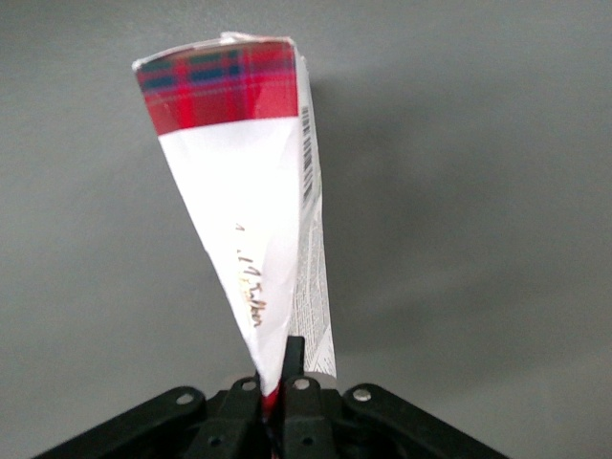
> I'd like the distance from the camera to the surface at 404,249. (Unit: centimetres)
26.3 cm.
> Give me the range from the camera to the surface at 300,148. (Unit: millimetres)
I'd estimate 112 mm.
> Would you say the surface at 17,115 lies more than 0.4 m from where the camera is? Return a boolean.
False
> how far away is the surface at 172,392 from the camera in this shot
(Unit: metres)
Approximately 0.110 m.
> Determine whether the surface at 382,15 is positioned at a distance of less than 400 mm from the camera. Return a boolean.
True
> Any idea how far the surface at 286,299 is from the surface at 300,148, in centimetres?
Roughly 4.8 cm.
